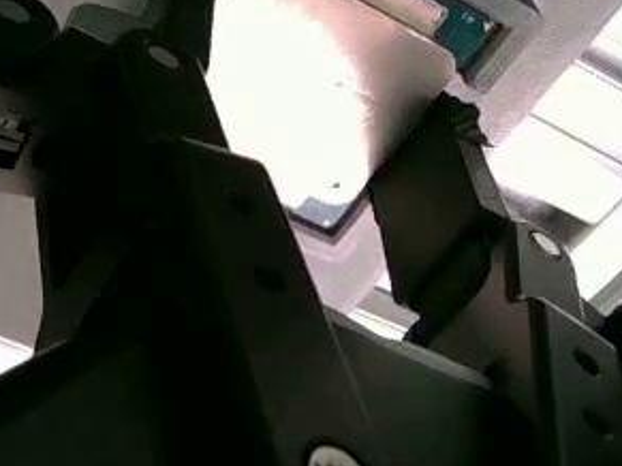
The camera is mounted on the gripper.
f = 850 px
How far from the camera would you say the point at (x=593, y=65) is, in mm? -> 171
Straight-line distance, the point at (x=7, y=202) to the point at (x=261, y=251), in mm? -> 114
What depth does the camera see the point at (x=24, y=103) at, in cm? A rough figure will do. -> 10
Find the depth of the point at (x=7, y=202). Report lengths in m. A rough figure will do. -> 0.18
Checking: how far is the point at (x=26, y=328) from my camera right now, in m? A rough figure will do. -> 0.21
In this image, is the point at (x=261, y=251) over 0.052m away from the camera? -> yes
